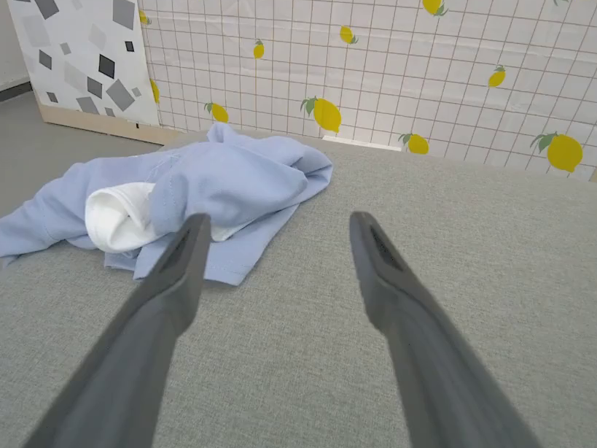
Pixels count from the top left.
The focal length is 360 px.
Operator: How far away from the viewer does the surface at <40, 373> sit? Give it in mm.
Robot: 227 mm
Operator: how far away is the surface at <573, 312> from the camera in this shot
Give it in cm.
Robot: 27.9 cm
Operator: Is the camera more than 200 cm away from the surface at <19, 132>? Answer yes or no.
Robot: no
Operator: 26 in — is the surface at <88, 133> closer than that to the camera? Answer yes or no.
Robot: no
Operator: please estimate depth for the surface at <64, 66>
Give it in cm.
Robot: 113.1 cm
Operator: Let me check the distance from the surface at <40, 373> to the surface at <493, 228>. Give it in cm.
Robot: 39.2 cm
